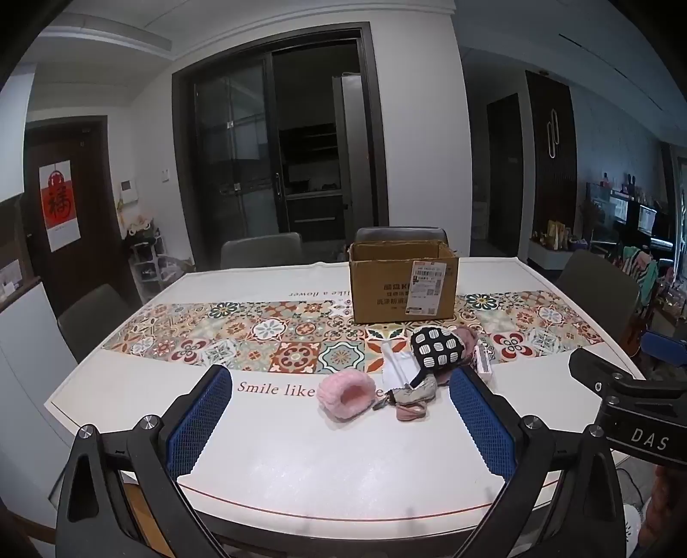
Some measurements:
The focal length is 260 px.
<question>Distance from camera: which is greater, the surface at 356,289 or the surface at 379,515?</question>
<answer>My answer is the surface at 356,289.</answer>
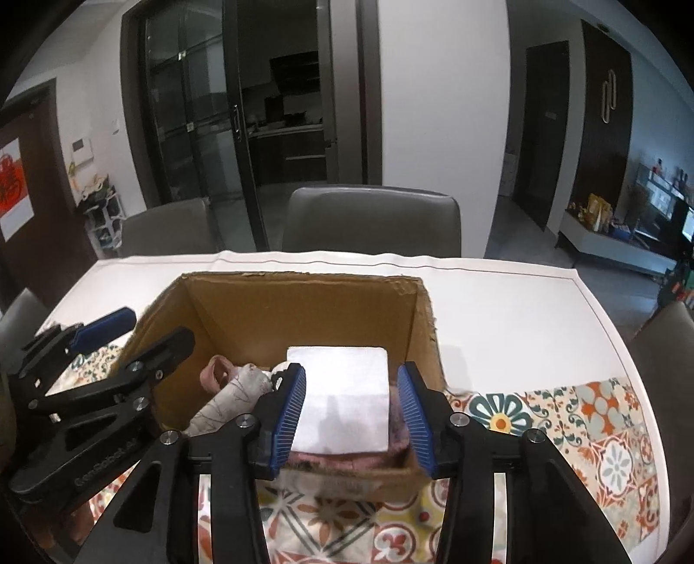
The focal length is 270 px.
<question>Distance from camera: which is greater, the surface at 266,186 or the surface at 236,91?</question>
<answer>My answer is the surface at 266,186.</answer>
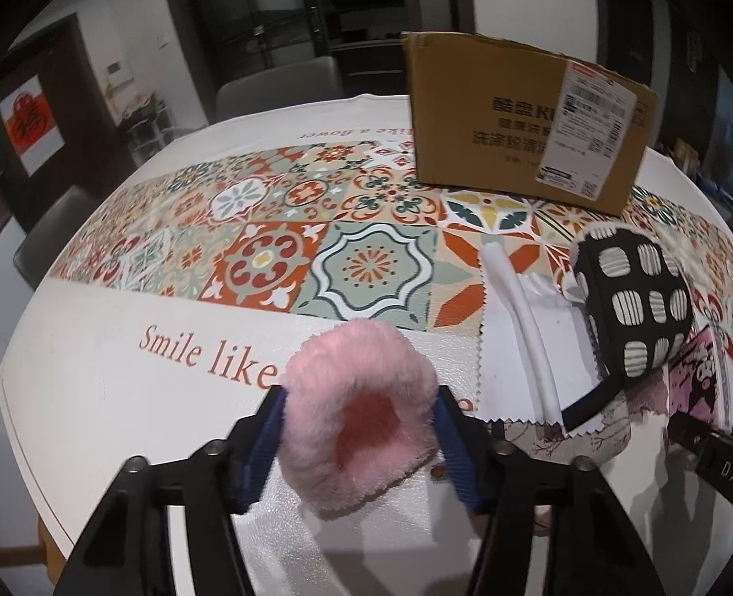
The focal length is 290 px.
<question>Distance from camera: which is greater, the surface at 365,428 or the surface at 421,129?</question>
<answer>My answer is the surface at 421,129.</answer>
